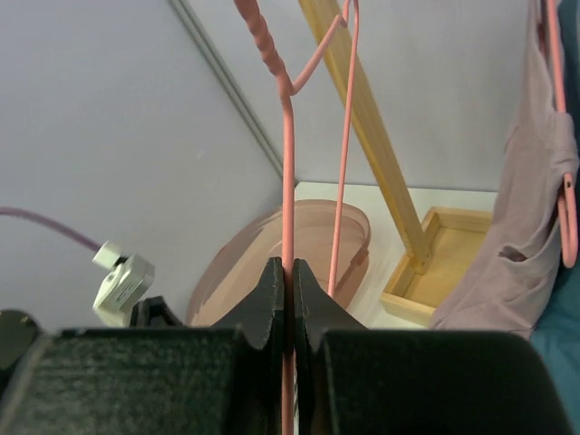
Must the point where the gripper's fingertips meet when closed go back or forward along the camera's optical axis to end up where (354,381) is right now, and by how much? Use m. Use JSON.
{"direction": "back", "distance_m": 0.118}

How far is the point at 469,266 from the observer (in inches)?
22.76

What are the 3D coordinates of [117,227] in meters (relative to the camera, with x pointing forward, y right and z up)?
(0.800, -0.399, -0.013)

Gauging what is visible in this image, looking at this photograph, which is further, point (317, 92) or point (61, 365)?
point (317, 92)

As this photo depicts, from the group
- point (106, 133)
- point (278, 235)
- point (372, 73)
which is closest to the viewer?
point (372, 73)

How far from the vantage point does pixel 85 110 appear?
2.372 feet

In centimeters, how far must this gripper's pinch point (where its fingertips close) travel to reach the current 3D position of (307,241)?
73.8

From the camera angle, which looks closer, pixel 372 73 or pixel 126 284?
pixel 126 284

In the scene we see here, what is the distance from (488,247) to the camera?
55.7 cm

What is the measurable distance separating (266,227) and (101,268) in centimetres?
38.8

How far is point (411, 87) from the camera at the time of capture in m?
0.669

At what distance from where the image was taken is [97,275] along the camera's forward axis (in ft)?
2.568

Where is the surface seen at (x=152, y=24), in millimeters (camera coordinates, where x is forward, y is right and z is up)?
(795, -319, 447)

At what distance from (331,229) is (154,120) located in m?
0.488

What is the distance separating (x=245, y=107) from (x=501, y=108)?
63.4 centimetres

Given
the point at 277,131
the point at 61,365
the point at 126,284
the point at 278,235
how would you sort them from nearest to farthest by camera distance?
the point at 61,365 < the point at 126,284 < the point at 278,235 < the point at 277,131

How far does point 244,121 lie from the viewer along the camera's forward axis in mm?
1009

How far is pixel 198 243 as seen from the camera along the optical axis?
0.954m

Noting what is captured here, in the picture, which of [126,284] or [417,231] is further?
[417,231]

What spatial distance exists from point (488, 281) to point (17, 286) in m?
0.846

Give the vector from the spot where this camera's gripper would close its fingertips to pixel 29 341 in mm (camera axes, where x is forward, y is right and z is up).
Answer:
(112, -195, -70)

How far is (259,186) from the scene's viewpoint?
1081 millimetres

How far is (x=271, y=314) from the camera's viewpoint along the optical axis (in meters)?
0.088

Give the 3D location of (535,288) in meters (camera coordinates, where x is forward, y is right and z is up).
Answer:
(0.395, 0.272, -0.076)

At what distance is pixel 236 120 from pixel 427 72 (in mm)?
538

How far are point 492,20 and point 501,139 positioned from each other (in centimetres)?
21.7

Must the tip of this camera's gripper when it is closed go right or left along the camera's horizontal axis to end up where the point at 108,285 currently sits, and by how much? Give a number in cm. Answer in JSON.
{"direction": "left", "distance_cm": 15.2}
